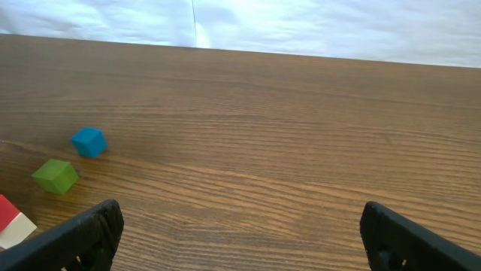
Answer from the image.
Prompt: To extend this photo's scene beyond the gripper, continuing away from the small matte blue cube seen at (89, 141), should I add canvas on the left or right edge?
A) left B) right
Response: B) right

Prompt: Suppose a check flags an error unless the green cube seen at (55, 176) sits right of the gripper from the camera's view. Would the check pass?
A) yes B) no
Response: B) no

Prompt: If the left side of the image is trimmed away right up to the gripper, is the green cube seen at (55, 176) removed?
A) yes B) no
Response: A) yes

